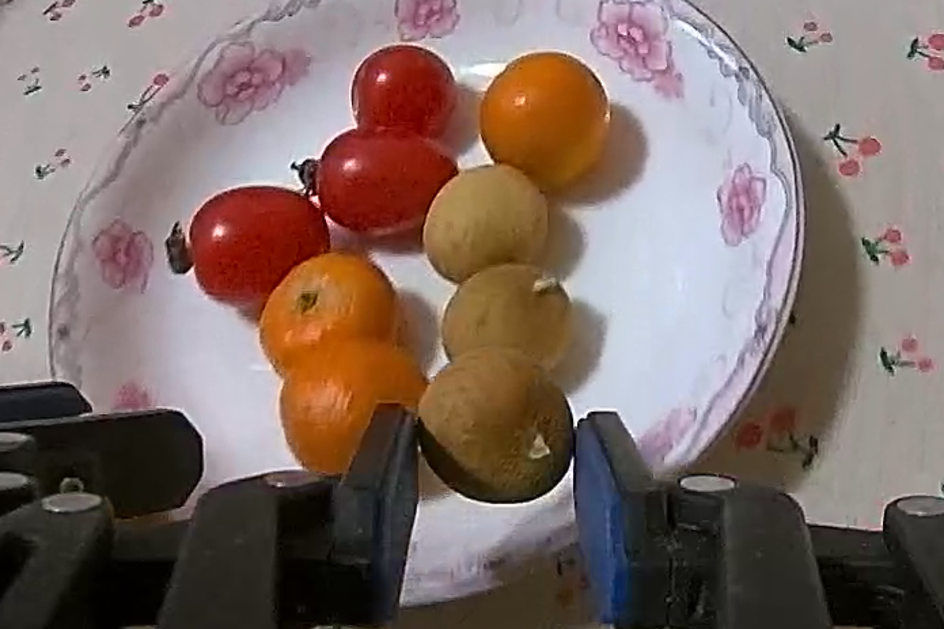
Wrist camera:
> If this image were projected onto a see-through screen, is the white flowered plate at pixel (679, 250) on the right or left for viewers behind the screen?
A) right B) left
B)
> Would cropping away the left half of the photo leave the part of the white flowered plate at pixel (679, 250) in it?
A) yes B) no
A)
